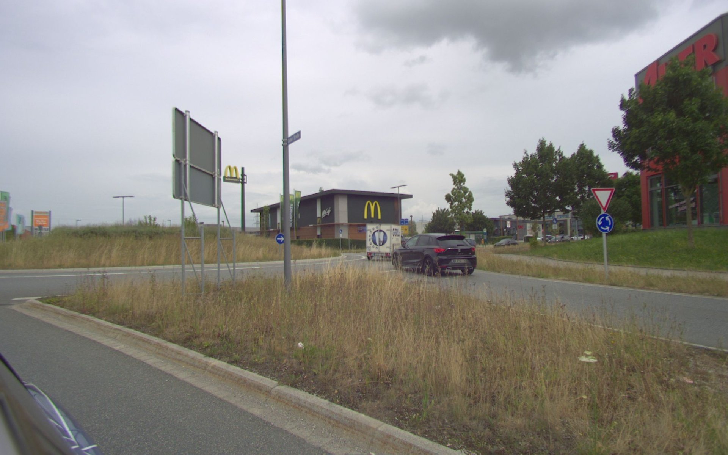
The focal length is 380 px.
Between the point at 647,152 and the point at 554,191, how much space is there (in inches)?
479

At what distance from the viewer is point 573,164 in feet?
96.0

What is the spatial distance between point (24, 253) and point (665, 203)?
35.4 meters

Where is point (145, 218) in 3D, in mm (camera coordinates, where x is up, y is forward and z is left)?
(499, 24543, 13836)

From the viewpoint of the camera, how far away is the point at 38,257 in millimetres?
17008

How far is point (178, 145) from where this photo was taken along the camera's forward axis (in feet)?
22.9

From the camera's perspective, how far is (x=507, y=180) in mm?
31069

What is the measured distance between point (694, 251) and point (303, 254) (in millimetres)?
18072

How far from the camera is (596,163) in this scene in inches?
1349

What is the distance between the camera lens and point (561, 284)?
1040 cm

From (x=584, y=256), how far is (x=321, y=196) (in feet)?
155

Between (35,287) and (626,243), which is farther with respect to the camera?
(626,243)

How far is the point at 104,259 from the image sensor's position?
1595 centimetres

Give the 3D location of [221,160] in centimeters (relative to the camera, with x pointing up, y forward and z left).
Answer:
(150, 887, 320)

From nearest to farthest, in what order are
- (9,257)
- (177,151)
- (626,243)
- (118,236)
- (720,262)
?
(177,151)
(720,262)
(9,257)
(626,243)
(118,236)

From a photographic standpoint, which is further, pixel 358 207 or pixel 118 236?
pixel 358 207

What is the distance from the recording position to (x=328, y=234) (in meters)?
64.3

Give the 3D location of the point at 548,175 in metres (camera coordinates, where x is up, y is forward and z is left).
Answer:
(3.61, 27.72, -13.91)

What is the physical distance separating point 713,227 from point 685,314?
56.1 feet

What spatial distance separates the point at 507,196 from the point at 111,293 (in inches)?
1138

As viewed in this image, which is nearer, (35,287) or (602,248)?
(35,287)

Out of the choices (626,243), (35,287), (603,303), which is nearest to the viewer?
(603,303)

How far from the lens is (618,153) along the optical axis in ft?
57.5
